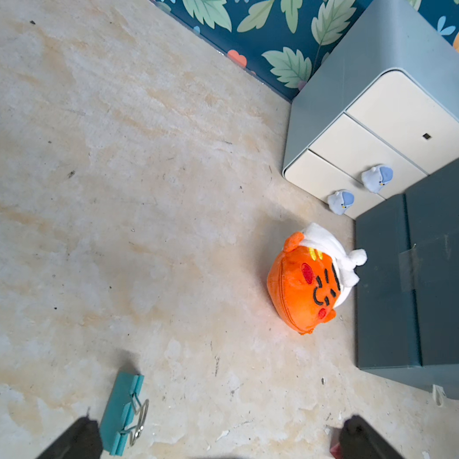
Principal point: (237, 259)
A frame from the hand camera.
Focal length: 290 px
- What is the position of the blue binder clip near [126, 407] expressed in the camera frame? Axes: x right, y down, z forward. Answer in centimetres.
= [-7.3, 9.9, 21.6]
